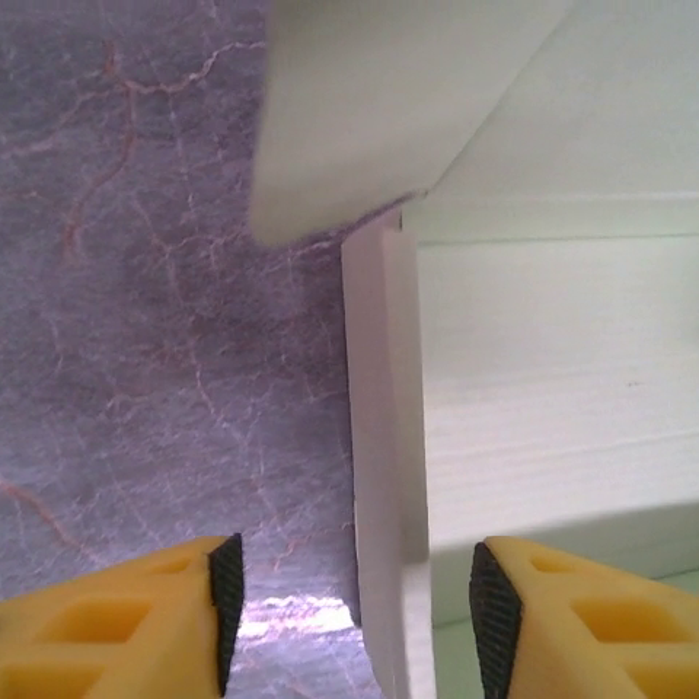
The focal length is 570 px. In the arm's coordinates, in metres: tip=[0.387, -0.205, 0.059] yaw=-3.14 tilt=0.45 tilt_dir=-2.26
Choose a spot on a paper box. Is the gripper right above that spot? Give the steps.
Paper box: at (577, 379)
Where the gripper would land: (303, 476)
Offset right in the image: about 0.075 m
Offset up in the image: about 0.020 m
Image right, in the arm's axes = (cos(yaw), sin(yaw)) = (cos(-3.14), sin(-3.14)) = (-1.000, -0.002)
Image up, in the arm's axes = (-sin(yaw), cos(yaw)) = (0.002, -1.000)
Move = offset right * image right + offset up * image up = 0.075 * (-1.000, -0.002) + 0.020 * (0.002, -1.000) = (-0.075, -0.020) m
New position = tip + move = (0.387, -0.205) + (-0.075, -0.020) = (0.312, -0.225) m
Distance to move = sqrt((-0.075)^2 + (-0.020)^2) = 0.078 m
Lined up (within 0.02 m)? 0.078 >= 0.02, so no
